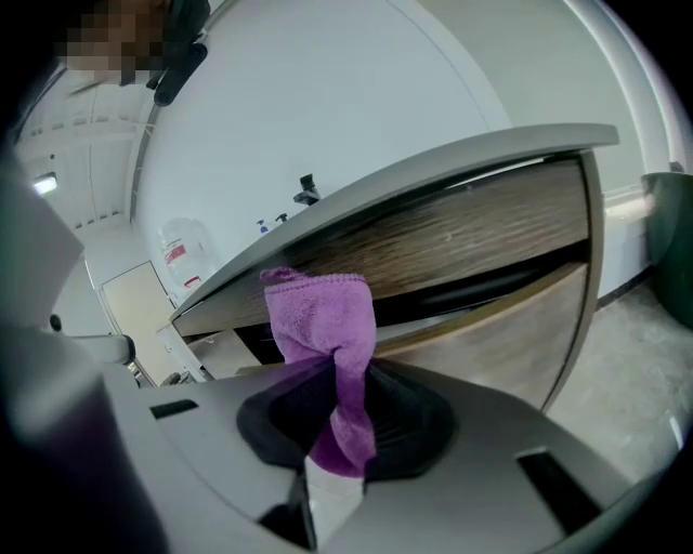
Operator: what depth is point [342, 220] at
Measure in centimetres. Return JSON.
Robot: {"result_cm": 8.9}
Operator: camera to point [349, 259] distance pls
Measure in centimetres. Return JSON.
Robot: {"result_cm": 9.9}
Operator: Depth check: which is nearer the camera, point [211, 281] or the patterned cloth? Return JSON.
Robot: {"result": null}
